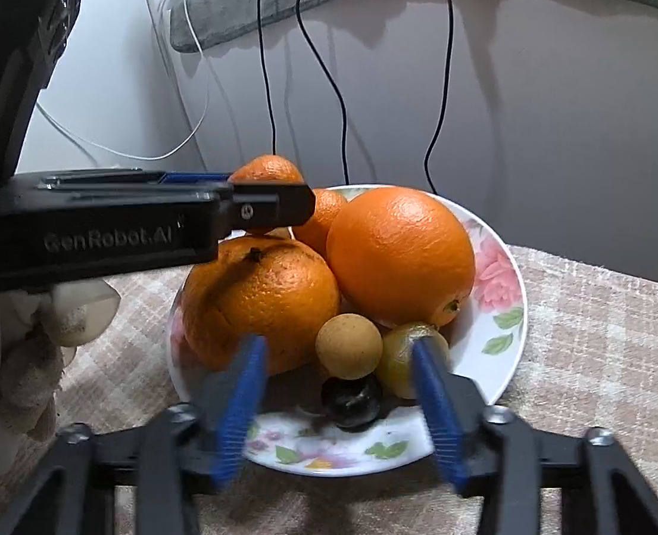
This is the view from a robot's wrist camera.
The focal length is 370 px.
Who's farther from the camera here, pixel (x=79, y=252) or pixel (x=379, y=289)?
pixel (x=379, y=289)
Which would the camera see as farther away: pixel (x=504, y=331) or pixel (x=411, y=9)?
pixel (x=411, y=9)
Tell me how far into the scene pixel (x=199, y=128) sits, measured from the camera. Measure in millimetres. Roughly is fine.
566
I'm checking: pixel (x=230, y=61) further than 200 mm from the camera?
yes
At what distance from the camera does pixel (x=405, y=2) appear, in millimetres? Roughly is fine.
285
